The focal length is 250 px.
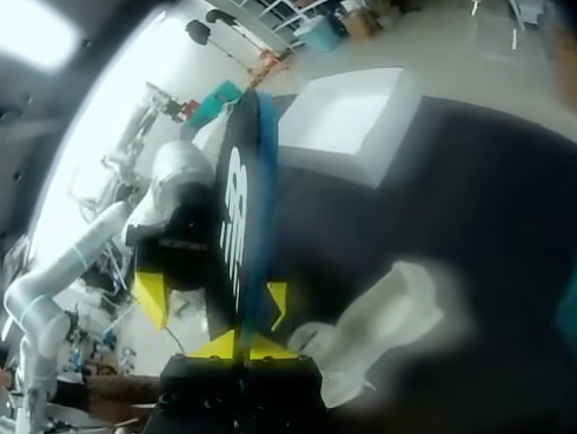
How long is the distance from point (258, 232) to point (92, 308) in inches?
244.76

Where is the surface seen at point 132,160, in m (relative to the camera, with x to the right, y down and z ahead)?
(-0.924, -0.364, 1.266)

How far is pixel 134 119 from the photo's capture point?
1300 millimetres

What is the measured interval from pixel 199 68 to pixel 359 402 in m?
4.789

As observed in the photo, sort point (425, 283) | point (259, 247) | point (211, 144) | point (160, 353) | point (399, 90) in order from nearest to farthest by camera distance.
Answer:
1. point (259, 247)
2. point (425, 283)
3. point (399, 90)
4. point (211, 144)
5. point (160, 353)

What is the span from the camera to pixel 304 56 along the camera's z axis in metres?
3.641

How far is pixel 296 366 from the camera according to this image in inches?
3.32

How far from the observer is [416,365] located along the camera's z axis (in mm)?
275

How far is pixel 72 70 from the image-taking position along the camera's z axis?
2.449 m

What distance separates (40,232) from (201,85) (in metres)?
4.254

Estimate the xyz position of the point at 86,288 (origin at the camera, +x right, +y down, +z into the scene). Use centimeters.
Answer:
(-437.5, 150.5, 395.3)

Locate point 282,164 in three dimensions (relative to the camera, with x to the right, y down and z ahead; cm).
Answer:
(-1.8, -17.0, 79.8)

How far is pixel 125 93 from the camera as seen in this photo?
10.423 feet

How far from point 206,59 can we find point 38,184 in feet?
12.879

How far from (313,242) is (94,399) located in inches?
66.89

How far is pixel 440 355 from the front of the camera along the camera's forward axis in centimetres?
25.8

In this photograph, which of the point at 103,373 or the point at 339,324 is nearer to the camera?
the point at 339,324

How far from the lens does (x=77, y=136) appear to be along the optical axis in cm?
295.1

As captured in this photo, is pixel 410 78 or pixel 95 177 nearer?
pixel 410 78

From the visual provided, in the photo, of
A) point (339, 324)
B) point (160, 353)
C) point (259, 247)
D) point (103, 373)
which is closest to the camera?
point (259, 247)

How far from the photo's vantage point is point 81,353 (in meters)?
2.666

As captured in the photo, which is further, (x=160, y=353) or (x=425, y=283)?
(x=160, y=353)

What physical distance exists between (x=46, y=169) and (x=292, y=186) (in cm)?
484.2
